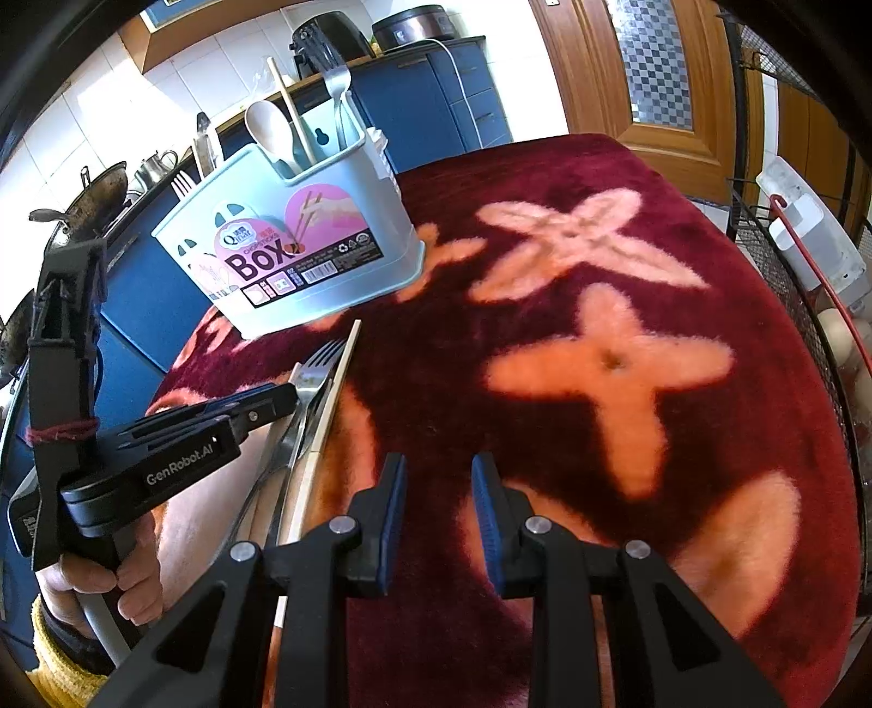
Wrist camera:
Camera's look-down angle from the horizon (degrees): 44
